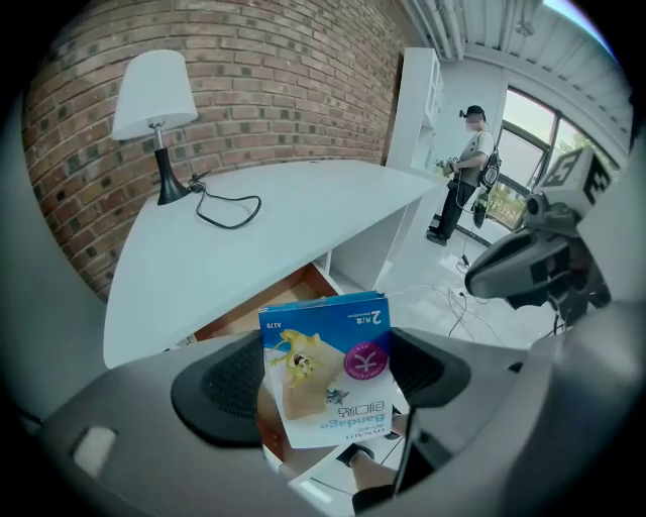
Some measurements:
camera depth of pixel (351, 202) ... 300 millimeters
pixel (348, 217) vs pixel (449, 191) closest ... Pixel (348, 217)
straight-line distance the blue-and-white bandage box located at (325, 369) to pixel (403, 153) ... 1649 millimeters
